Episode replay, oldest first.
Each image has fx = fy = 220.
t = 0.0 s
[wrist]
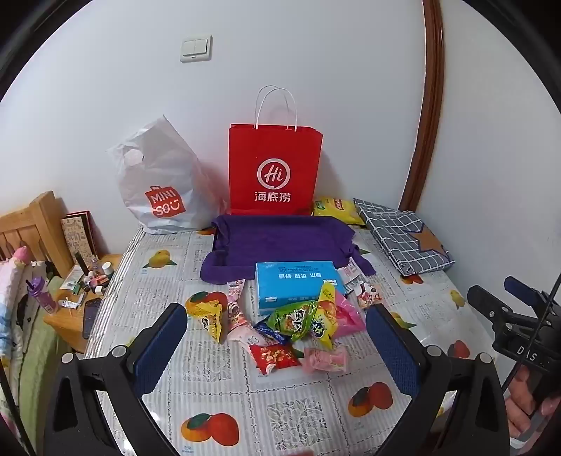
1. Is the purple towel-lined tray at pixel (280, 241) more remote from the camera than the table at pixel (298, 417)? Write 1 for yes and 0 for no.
1
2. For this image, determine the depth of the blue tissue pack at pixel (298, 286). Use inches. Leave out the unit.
14.4
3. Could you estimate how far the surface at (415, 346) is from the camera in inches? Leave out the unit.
2.6
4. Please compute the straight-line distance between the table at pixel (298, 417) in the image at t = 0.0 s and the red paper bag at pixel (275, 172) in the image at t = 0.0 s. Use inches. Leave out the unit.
20.5
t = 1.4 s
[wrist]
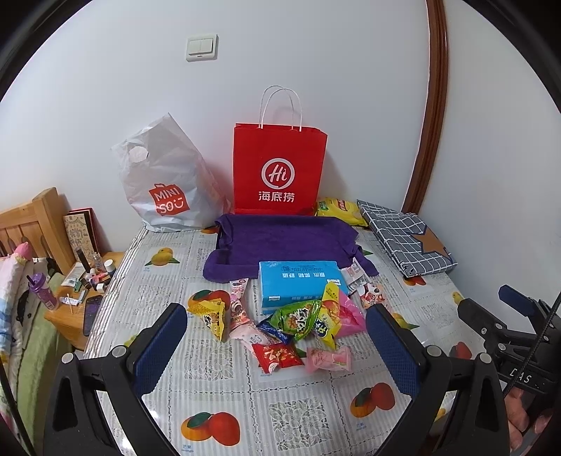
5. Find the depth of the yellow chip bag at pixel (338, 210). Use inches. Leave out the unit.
25.5
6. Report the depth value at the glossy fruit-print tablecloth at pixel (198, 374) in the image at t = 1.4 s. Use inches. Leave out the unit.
10.5
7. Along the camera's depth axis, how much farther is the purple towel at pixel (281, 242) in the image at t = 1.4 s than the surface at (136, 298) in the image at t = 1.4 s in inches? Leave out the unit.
7.5
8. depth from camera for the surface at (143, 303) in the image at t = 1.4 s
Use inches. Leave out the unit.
13.9
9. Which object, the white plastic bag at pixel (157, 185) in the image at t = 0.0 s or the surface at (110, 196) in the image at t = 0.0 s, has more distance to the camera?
surface at (110, 196) in the image at t = 0.0 s
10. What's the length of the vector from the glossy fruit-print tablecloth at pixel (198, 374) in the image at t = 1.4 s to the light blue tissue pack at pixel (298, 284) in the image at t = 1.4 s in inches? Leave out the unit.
8.7
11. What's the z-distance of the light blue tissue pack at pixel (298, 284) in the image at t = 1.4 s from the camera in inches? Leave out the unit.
14.3
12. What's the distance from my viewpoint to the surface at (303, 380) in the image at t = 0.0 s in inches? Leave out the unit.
11.0
